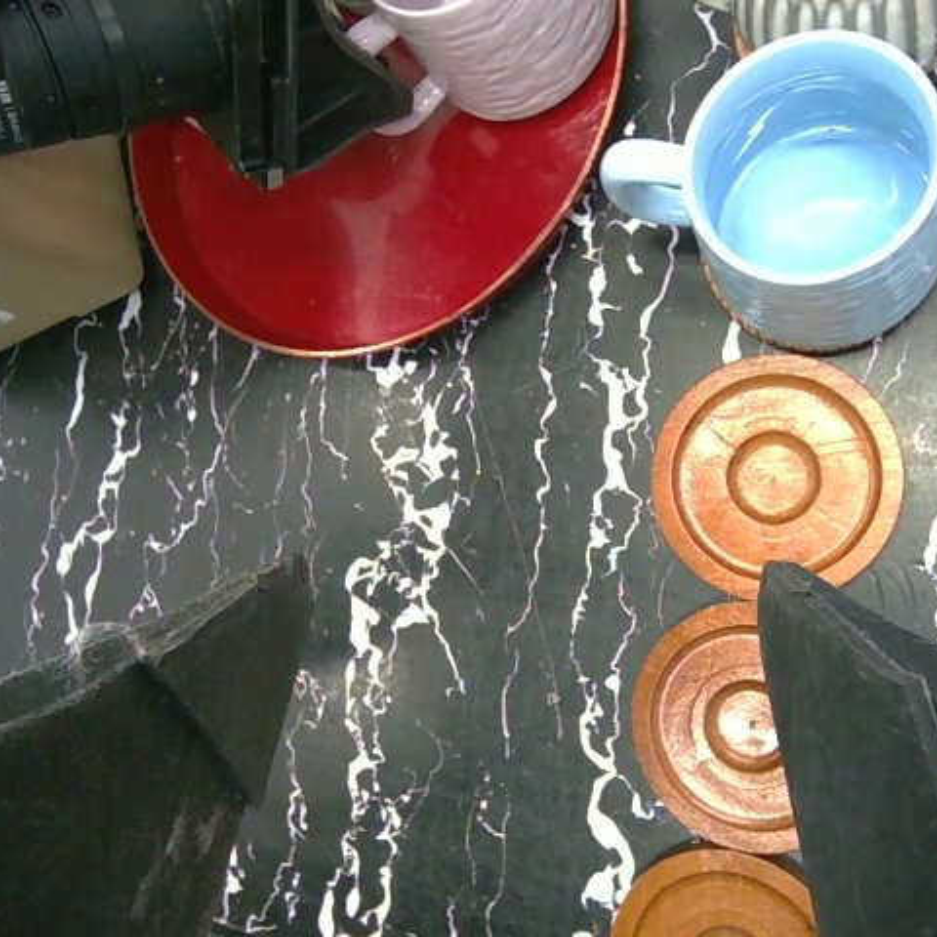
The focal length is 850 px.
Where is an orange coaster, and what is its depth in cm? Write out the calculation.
Pixel: (779, 457)
Edge pixels: (652, 490), (900, 457)
Apparent size = √((900 − 652)² + (490 − 457)²) = 250 px
True size ≈ 10.7 cm
Depth = focal length × true size ÷ apparent size = 850 × 10.7 ÷ 250 = 36.4 cm
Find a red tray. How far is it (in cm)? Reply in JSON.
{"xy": [330, 264], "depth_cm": 46.6}
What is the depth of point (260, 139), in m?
0.337
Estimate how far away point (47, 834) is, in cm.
7.4
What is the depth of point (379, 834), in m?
0.441
